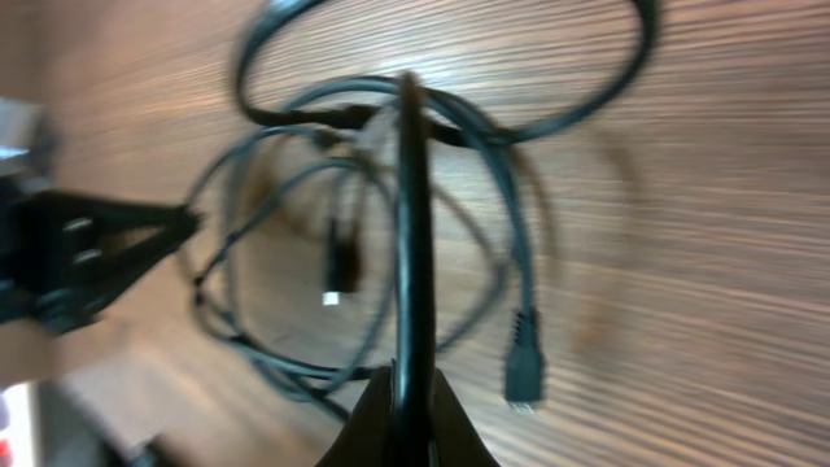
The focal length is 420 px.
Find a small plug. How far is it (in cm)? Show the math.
Location: (525, 358)
Edge pixels: (506, 361), (544, 361)
Apparent size = 544 - 506 = 38 px
Actual size ≈ 1.6 cm
Depth = focal length · actual size / apparent size = 420 · 1.6 / 38 = 17.7 cm
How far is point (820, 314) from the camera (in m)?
0.131
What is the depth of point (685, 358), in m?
0.153
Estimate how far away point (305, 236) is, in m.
0.278
